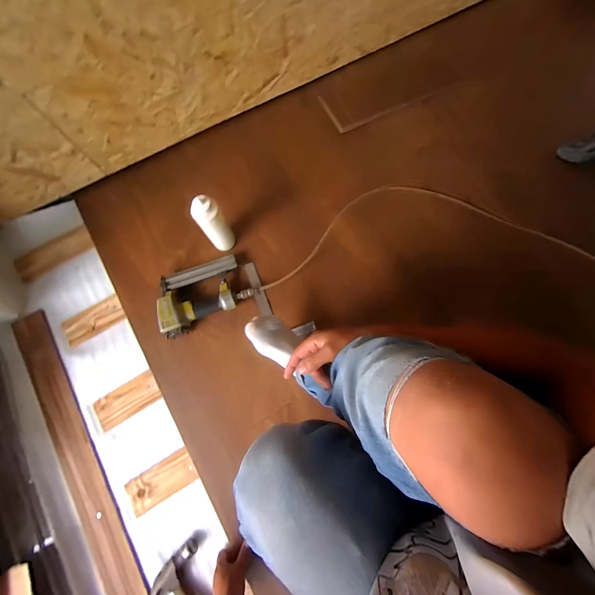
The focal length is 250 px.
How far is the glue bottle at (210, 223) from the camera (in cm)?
65.0
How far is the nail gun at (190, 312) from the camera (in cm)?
67.7
